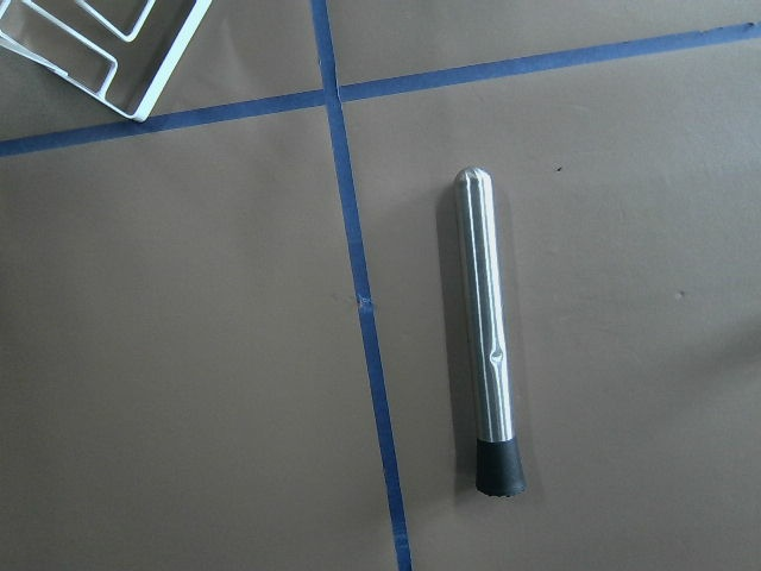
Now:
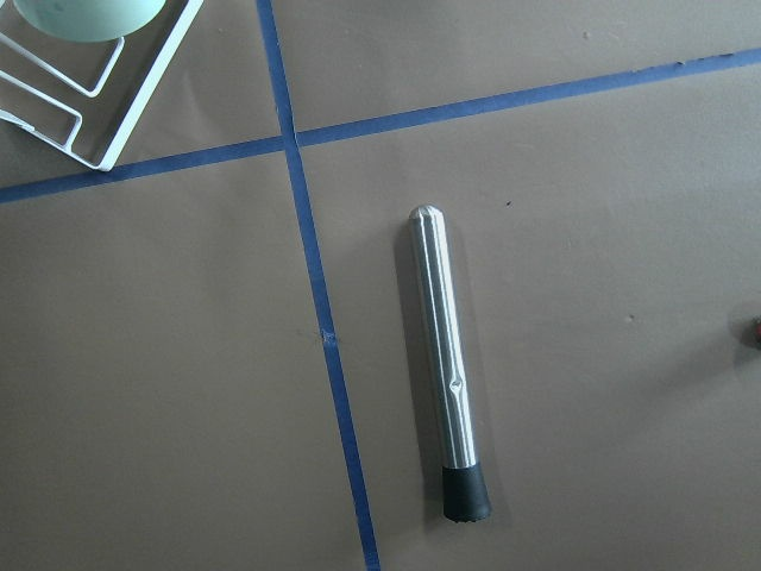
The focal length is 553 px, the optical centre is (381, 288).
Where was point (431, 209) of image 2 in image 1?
[478, 172]
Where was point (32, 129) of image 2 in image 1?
[66, 74]
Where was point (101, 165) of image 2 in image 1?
[136, 115]
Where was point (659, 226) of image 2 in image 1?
[717, 199]
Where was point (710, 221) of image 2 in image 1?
out of view
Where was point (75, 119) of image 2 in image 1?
[110, 65]
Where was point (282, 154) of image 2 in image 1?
[323, 108]
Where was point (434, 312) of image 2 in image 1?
[477, 280]
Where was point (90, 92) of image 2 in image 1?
[127, 36]
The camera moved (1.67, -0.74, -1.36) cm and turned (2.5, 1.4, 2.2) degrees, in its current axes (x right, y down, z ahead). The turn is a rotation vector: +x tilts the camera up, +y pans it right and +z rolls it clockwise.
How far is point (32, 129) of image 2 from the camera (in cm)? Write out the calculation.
In image 1: (66, 74)
Lens distortion: small
Without the rotation = (66, 74) rotated by (-2.5, -1.4, -2.2) degrees = (45, 111)
Parallax in y = 111 − 129 = -18 px
Pixels from centre = 111 − 288 = -177 px
Depth = (focal length × move down − pixels from centre × move ahead) / parallax = (553 × (-0.74) − (-177) × (-1.36)) / (-18) = (-409.22 − 240.72) / (-18) = -649.94 / (-18) = 36.1 cm
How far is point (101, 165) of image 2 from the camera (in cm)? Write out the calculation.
In image 1: (136, 115)
Lens distortion: small
Without the rotation = (136, 115) rotated by (-2.5, -1.4, -2.2) degrees = (117, 149)
Parallax in x = 117 − 101 = 16 px
Pixels from centre = 117 − 381 = -264 px
Depth = (focal length × move right − pixels from centre × move ahead) / parallax = (553 × 1.67 − (-264) × (-1.36)) / 16 = (923.51 − 359.04) / 16 = 564.47 / 16 = 35.3 cm
